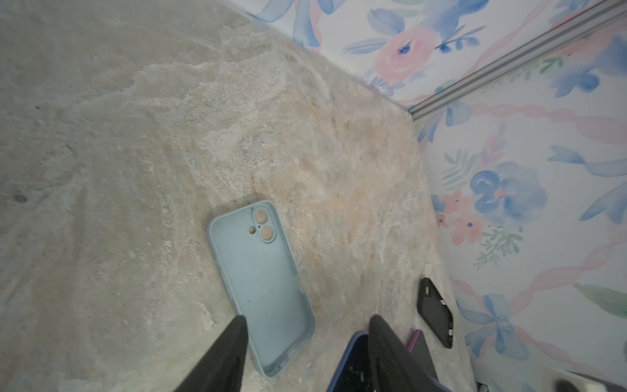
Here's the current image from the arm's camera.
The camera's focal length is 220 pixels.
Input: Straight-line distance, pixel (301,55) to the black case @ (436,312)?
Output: Best guess: 21.0 inches.
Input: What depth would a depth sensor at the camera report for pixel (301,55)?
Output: It's roughly 13.8 inches from the lens.
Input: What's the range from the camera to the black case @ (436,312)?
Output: Approximately 18.2 inches.
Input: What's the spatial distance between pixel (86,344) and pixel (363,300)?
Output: About 11.6 inches, straight-line.
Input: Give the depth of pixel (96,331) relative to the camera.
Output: 5.6 inches from the camera.
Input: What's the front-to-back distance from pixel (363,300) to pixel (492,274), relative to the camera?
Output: Close to 9.3 inches.
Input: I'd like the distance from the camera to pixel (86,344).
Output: Its depth is about 5.5 inches.
